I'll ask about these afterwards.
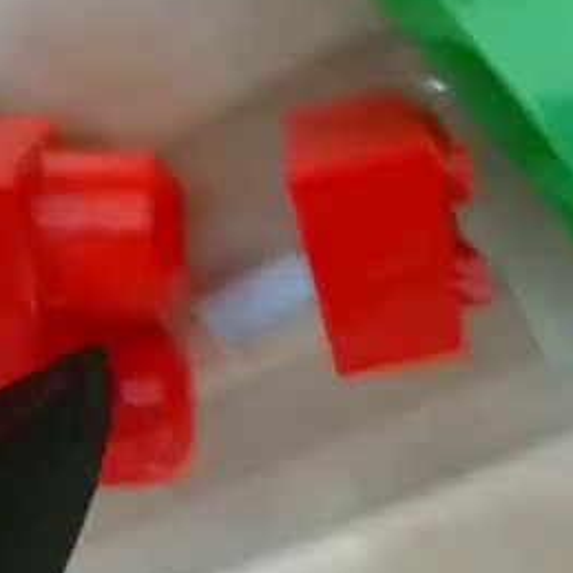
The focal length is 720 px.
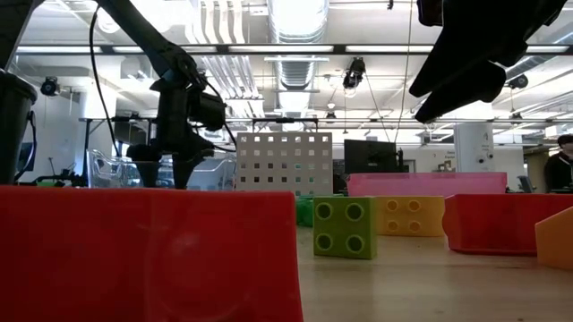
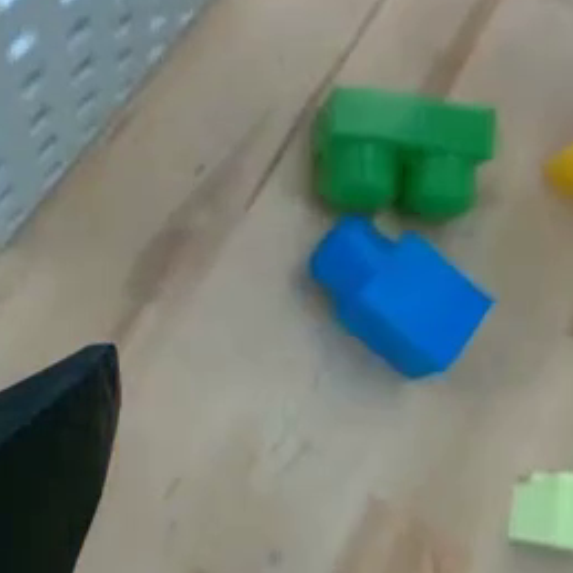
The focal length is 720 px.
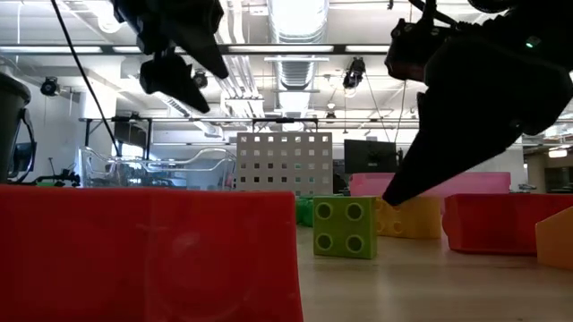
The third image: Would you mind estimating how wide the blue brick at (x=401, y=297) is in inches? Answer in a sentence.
My estimate is 1.6 inches.

